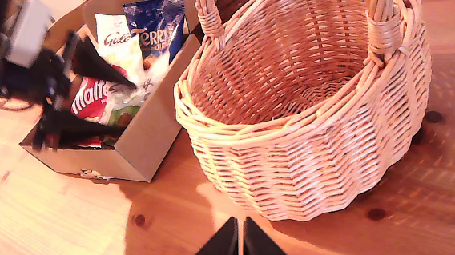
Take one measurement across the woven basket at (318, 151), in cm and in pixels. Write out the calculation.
True span: about 20.3 cm
Opposite edges: (174, 89), (428, 89)
Apparent span = 428 - 174 = 254 px
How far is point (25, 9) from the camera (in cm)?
34.5
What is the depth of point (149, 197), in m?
0.423
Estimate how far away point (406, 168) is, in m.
0.309
